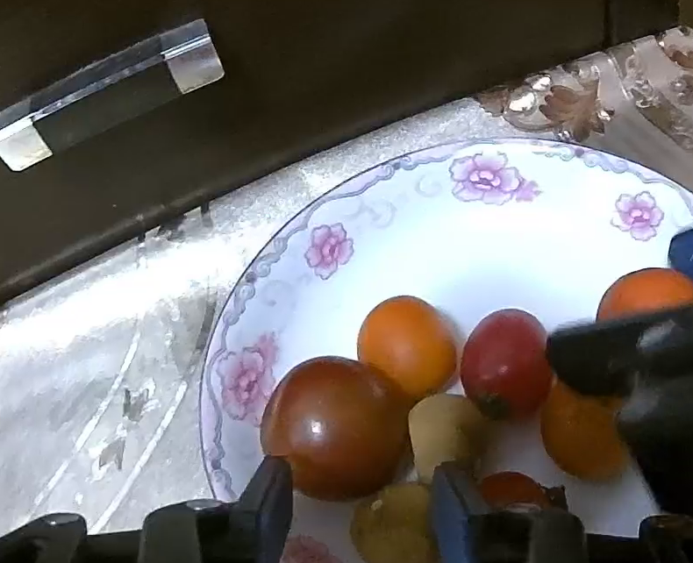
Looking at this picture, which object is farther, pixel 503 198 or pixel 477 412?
pixel 503 198

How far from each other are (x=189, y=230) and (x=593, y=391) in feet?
0.605

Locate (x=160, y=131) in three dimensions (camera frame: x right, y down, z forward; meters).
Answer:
(-0.074, -0.060, 0.250)

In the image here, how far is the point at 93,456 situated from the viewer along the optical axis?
22.5 cm

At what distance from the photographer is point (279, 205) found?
0.269 meters

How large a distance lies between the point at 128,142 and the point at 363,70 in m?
0.100

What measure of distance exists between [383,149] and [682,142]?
13.3 centimetres

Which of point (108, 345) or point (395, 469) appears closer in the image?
point (395, 469)

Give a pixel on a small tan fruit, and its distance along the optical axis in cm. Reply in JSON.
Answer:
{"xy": [396, 524], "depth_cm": 15.9}

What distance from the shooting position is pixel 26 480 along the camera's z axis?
22.4 cm

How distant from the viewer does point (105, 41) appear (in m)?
0.217

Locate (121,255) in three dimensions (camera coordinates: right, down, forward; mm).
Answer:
(-98, -12, 273)

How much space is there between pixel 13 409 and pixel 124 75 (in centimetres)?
14.3

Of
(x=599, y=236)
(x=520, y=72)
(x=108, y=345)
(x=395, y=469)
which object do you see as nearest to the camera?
(x=395, y=469)

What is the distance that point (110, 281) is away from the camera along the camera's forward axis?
0.880 feet

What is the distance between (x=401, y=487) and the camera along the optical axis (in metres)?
0.169

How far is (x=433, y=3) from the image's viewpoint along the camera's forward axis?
0.250m

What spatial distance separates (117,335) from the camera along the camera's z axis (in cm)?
25.5
